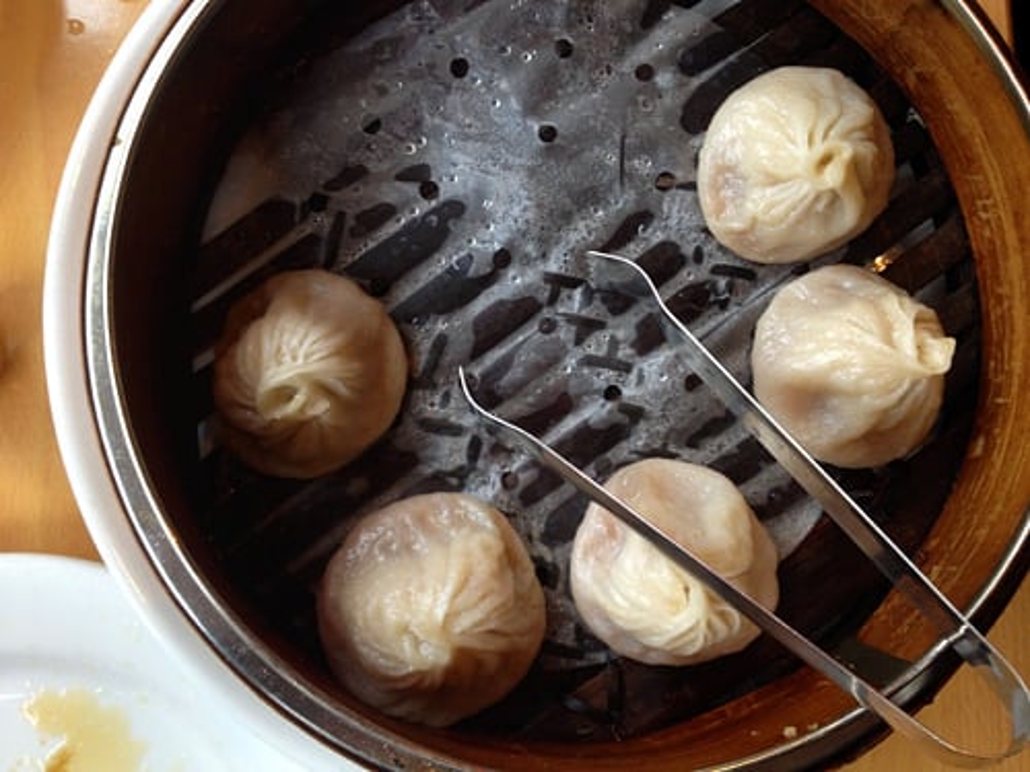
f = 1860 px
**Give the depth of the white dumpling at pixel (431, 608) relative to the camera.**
About 43.1 cm

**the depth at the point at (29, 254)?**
About 45.3 cm

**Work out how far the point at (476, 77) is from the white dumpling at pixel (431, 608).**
About 13.2 cm

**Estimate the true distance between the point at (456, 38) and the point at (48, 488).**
About 14.8 cm

